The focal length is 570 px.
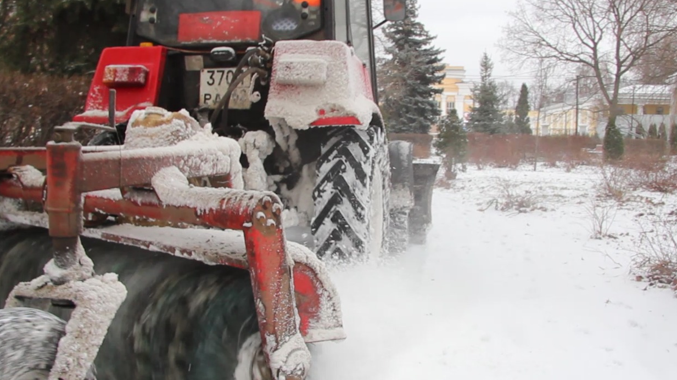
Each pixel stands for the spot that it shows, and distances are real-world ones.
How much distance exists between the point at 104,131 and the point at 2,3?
14.5 ft

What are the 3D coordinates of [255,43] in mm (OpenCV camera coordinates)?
(-499, -878, 3426)

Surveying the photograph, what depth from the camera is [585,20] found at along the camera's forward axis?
27.3 meters

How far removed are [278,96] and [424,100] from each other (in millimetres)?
22505

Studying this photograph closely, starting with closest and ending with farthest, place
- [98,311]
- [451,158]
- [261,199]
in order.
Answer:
[98,311] → [261,199] → [451,158]

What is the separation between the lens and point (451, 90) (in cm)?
6889

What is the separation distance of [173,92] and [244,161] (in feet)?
2.66

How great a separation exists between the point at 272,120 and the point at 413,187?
221cm

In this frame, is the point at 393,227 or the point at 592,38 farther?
the point at 592,38

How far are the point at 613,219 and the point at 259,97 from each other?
16.9 ft

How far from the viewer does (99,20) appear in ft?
21.0

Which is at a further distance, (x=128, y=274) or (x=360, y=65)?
(x=360, y=65)

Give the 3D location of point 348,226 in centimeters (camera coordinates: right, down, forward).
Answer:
(5, 18, 277)

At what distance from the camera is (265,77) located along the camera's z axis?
3.12m

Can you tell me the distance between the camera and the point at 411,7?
78.6ft

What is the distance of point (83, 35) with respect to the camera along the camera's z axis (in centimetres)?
650

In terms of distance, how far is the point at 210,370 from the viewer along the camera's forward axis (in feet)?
5.98

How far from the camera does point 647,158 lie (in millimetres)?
16033

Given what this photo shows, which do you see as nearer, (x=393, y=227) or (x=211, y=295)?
(x=211, y=295)

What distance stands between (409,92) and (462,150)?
267 inches

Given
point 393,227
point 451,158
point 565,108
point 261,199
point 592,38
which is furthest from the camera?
point 565,108

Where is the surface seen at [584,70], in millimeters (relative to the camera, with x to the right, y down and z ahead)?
(12881, -6275, 29974)

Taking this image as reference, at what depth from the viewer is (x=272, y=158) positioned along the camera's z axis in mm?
3313
